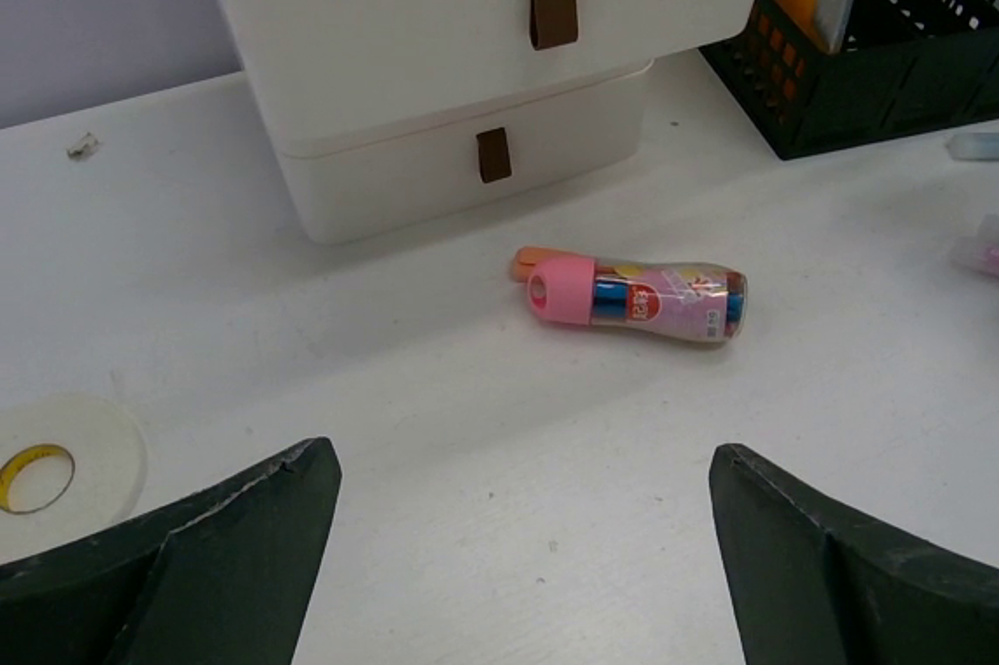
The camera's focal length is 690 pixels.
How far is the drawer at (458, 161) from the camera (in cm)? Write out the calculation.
True span ≈ 25.5 cm
Edges: (296, 201), (642, 117)
Apparent span = √((642 − 296)² + (201 − 117)²) = 356 px
Depth = focal length × true span / apparent span = 690 × 25.5 / 356 = 49.4 cm
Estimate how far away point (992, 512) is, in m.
0.39
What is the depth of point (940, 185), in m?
0.54
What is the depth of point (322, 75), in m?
0.30
